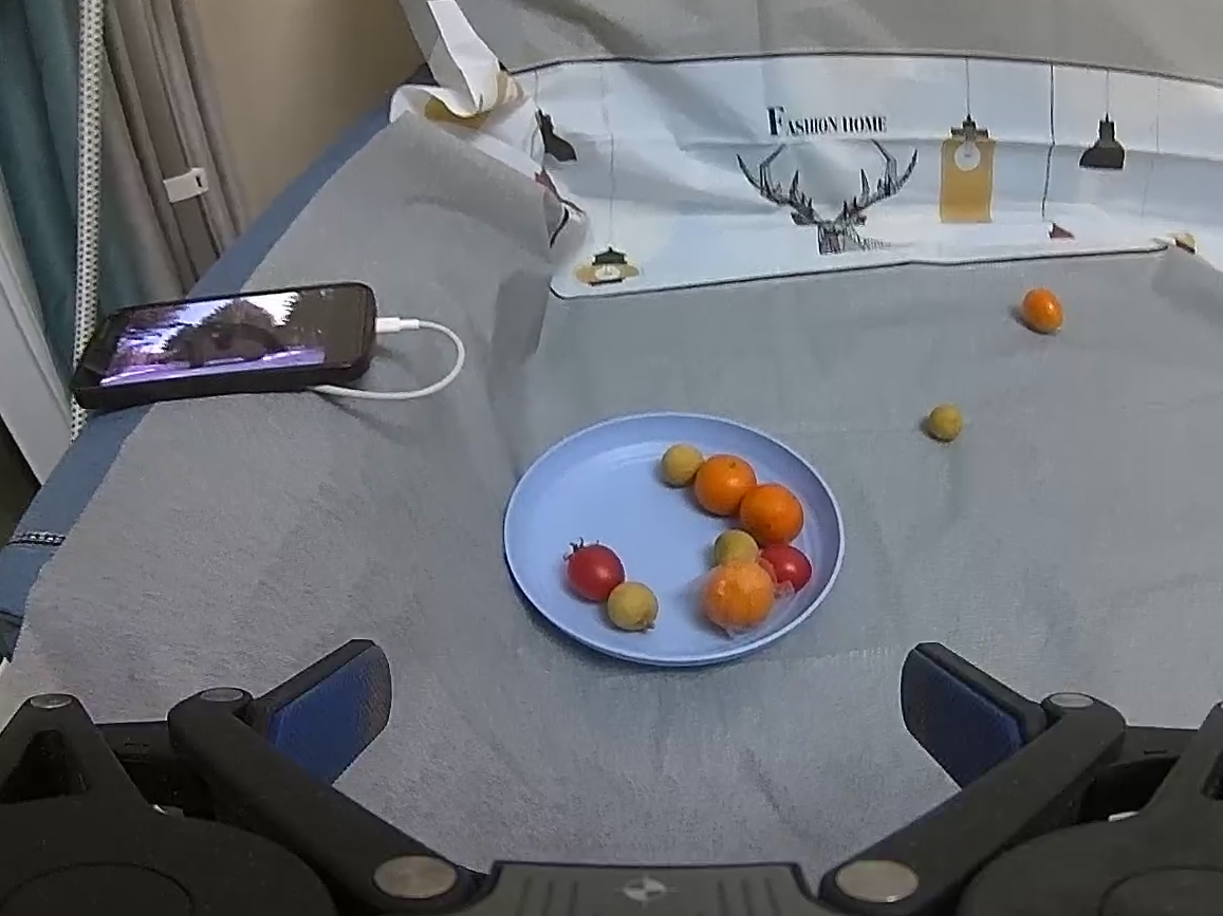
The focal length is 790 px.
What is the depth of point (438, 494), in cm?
39.5
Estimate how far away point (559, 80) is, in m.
0.69
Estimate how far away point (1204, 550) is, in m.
0.44
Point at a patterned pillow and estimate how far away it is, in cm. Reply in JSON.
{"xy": [885, 174], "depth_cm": 75.1}
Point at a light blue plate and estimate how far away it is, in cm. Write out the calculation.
Location: (567, 492)
Edges: (502, 540), (845, 540)
Size in the image = 845 − 502 = 343 px
Actual size ≈ 19.6 cm
Depth = focal length × actual size ÷ size in the image = 790 × 19.6 ÷ 343 = 45.1 cm
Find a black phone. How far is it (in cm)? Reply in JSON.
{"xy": [233, 346], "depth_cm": 34.4}
